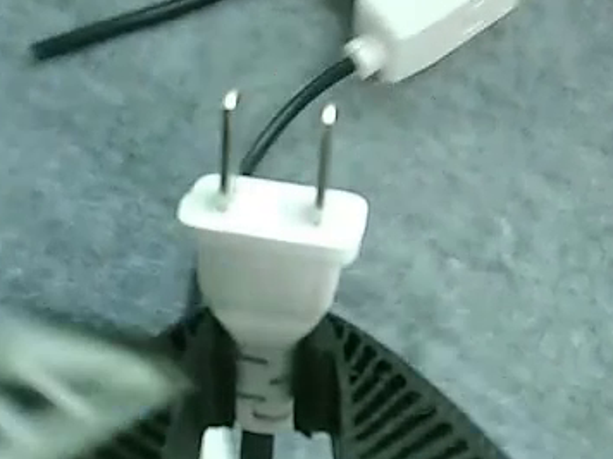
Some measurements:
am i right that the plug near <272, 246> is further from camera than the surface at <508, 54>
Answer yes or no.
No
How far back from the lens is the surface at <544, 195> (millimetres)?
203mm
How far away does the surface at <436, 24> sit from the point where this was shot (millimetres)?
193mm
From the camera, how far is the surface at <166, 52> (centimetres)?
21.1cm
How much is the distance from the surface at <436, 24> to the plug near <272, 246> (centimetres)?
11.4cm
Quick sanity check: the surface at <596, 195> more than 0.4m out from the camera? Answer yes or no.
No
